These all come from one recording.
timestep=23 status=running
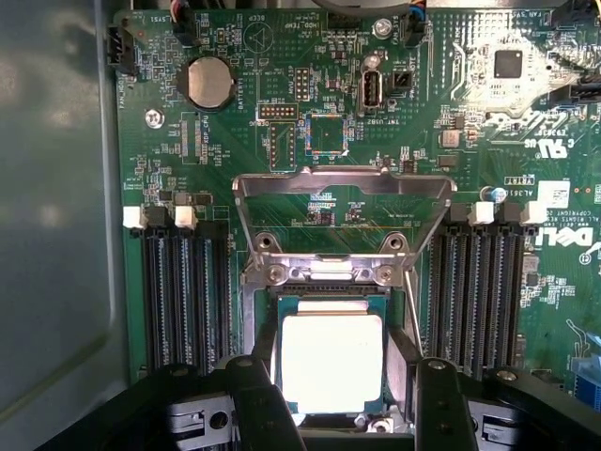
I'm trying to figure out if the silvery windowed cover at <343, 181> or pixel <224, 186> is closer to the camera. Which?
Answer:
the silvery windowed cover at <343, 181>
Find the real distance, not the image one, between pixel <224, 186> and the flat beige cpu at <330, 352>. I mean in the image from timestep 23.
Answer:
0.082 meters
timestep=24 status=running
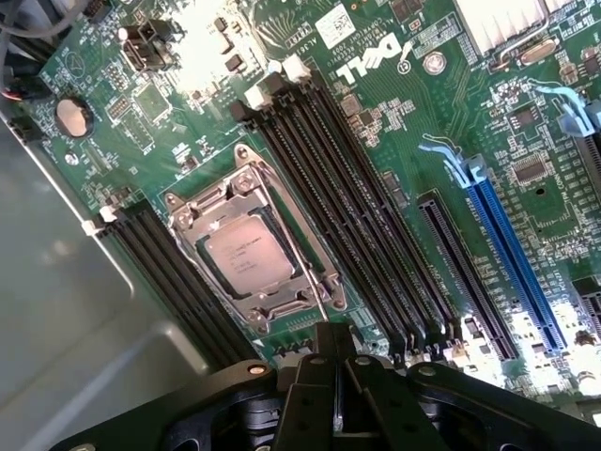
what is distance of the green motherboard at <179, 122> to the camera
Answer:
0.186 meters
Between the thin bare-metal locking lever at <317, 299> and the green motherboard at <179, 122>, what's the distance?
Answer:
0.116 meters
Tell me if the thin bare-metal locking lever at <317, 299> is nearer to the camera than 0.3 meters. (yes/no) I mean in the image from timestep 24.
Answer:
yes
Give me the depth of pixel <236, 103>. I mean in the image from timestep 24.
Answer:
0.152 meters
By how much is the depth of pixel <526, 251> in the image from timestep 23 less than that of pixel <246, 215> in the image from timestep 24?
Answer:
0.031 meters
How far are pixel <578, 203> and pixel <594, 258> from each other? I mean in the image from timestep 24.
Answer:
0.026 meters
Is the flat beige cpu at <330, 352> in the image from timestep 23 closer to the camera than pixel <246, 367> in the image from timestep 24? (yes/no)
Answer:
no
